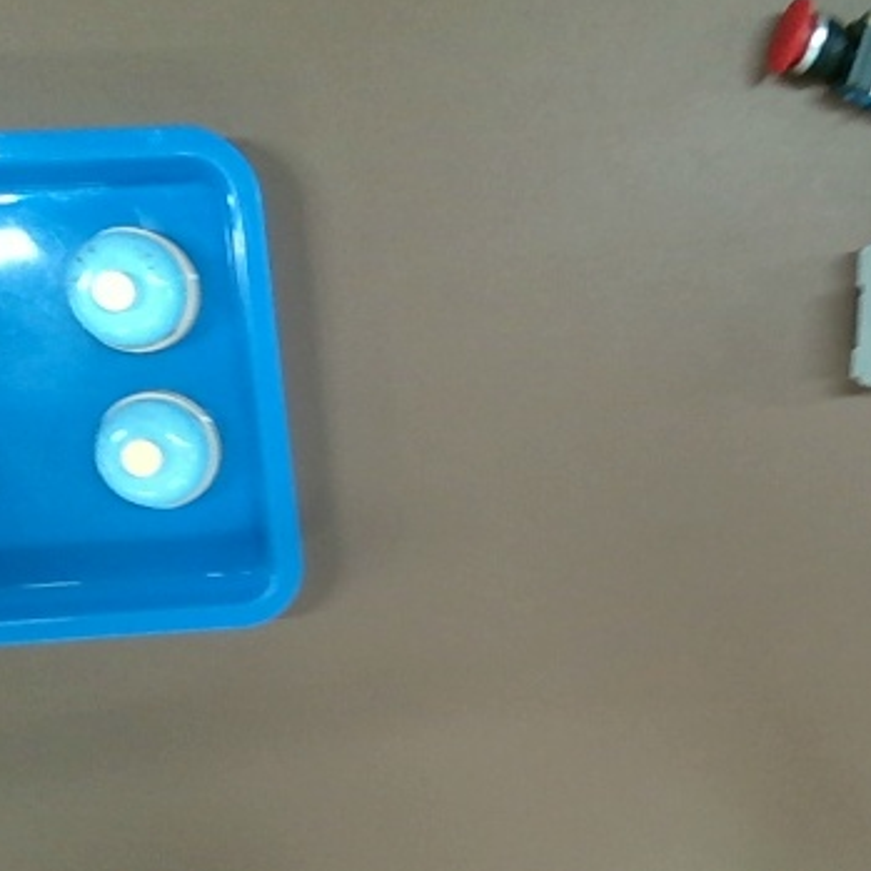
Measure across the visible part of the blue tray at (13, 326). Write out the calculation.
Real span ≈ 26.6 cm
Opposite edges: (6, 132), (26, 641)
Apparent span = √((26 - 6)² + (641 - 132)²) = 509 px
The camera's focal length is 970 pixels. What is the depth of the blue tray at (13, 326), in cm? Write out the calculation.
Depth = focal length × real span / apparent span = 970 × 26.6 / 509 = 50.7 cm
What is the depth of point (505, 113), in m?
0.517
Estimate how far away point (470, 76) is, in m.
0.511
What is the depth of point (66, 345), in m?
0.527
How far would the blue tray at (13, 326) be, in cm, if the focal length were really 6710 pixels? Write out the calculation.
Depth = focal length × real span / apparent span = 6710 × 26.6 / 509 = 350.7 cm
